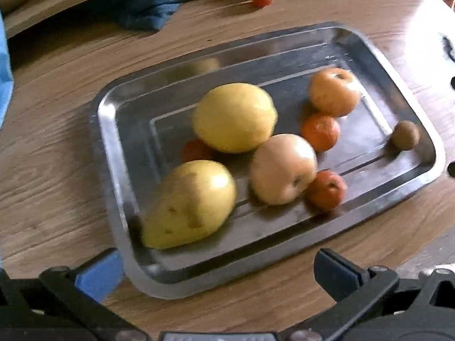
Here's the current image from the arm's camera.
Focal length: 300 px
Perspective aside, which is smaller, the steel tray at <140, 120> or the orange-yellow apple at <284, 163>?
orange-yellow apple
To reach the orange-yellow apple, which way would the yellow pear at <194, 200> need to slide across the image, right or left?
right
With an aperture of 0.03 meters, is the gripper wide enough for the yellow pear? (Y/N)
N
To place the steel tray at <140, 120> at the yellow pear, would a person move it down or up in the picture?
down
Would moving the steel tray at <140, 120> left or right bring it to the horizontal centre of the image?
right
